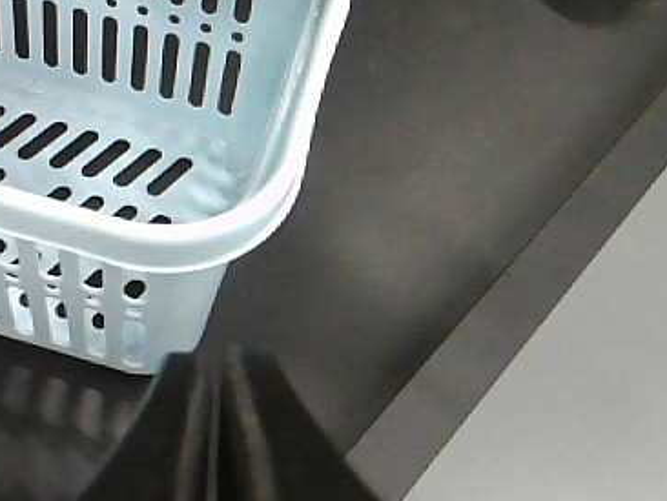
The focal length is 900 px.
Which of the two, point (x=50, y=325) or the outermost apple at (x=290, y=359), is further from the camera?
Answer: outermost apple not found
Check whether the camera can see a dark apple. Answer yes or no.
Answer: no
Report the depth value at the table at (x=474, y=150). I need it in mm. Number only.
Answer: 528
How far is point (x=531, y=19) from point (x=596, y=46)? I need it in mm. Number only.
Answer: 44
